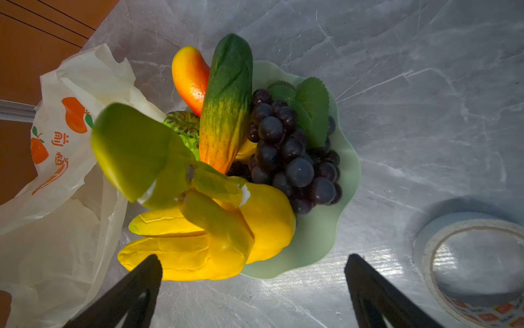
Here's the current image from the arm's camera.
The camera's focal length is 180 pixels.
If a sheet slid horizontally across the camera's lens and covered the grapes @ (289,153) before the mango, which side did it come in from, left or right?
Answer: Right.
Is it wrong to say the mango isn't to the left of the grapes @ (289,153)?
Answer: Yes.
